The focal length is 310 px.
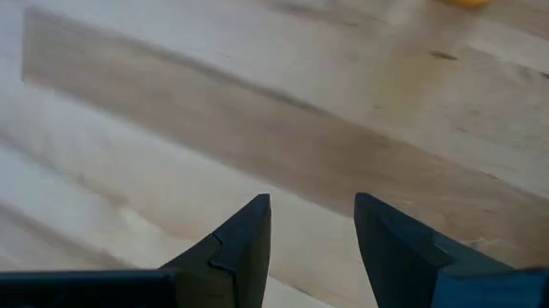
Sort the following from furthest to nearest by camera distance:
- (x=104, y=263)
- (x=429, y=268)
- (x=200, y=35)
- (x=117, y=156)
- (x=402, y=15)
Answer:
(x=104, y=263) → (x=117, y=156) → (x=200, y=35) → (x=402, y=15) → (x=429, y=268)

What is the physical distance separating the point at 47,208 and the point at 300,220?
161 mm

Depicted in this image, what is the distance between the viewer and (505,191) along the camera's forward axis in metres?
0.13

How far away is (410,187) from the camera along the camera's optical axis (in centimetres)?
13.6

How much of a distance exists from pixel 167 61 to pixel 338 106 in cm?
8.4

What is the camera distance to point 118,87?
6.30 inches

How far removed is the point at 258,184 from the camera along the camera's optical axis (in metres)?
0.15

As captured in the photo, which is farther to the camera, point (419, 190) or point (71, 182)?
point (71, 182)

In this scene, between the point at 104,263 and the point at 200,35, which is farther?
the point at 104,263

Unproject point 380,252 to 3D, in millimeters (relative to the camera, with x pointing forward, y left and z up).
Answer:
(83, -29, -27)

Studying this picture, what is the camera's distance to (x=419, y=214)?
0.14m

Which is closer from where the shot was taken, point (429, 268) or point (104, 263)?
point (429, 268)

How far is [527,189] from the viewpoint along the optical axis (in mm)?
124

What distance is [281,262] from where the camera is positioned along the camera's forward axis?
0.17 metres

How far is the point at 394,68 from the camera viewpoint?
12.4cm

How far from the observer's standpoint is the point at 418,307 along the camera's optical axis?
65mm

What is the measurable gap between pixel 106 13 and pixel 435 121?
0.16 m

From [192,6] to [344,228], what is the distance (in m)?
0.13

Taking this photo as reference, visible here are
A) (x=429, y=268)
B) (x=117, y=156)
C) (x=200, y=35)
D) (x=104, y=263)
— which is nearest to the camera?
(x=429, y=268)

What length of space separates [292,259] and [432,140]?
91 mm

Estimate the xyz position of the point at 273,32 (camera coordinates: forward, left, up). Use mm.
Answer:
(133, 0, 52)

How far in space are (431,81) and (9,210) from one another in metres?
0.26

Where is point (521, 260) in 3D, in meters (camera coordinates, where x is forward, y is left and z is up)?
(0.132, -0.111, -0.048)
